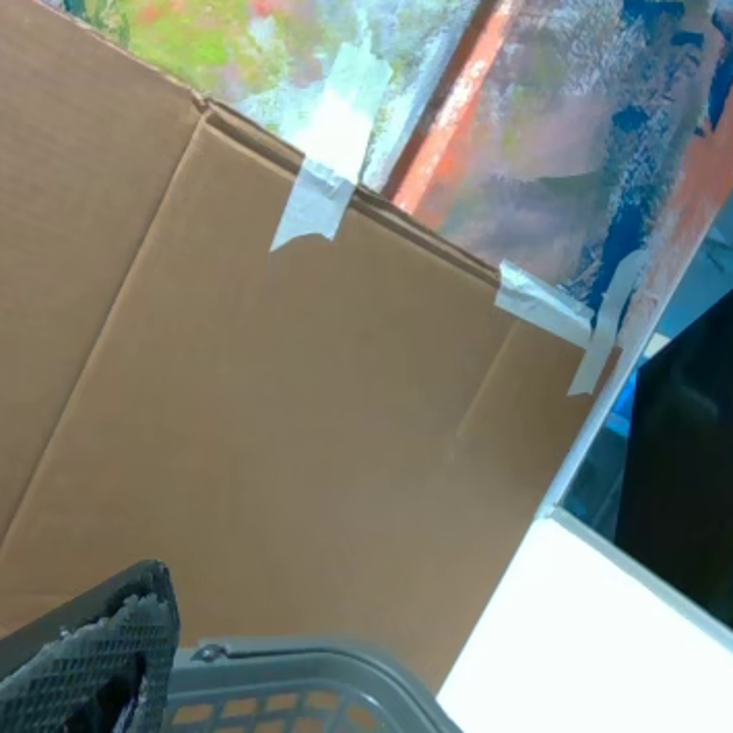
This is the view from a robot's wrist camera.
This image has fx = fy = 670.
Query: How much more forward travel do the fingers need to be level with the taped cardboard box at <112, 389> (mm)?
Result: Around 340 mm forward.
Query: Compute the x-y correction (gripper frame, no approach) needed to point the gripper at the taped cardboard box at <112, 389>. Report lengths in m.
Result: You'd move 0.243 m to the left and 0.151 m down.
